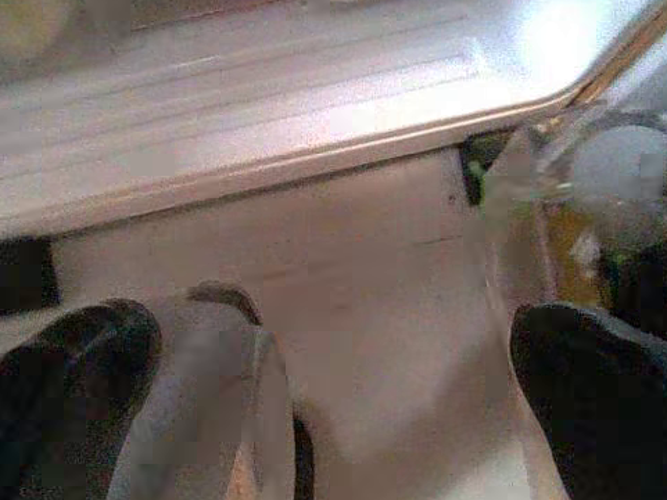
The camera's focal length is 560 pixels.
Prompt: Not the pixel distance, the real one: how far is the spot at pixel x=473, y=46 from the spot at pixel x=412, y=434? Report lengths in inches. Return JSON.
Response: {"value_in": 14.3}

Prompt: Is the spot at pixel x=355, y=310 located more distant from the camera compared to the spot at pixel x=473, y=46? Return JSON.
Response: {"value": true}

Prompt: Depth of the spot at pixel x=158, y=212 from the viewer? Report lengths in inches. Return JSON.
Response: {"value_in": 21.0}

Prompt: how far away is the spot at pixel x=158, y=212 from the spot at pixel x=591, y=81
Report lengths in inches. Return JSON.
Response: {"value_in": 15.8}

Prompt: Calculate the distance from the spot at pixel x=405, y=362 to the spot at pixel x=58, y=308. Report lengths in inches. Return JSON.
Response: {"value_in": 13.4}

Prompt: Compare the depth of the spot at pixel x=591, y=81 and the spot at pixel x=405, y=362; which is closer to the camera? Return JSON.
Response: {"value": "spot at pixel x=591, y=81"}

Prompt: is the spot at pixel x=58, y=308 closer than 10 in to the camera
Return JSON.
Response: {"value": false}

